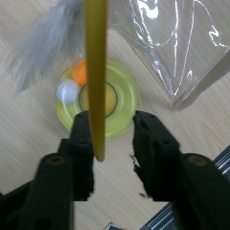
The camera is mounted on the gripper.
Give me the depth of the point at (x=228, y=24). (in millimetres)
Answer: 285
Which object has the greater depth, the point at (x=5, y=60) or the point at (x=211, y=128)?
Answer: point at (x=211, y=128)
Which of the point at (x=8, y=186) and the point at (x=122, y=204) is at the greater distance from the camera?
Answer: point at (x=122, y=204)
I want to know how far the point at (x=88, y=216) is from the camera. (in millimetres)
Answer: 285
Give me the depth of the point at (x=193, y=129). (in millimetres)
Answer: 301
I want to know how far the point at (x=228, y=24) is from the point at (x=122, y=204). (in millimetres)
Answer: 281
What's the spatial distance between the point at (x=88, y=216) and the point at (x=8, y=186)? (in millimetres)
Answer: 116
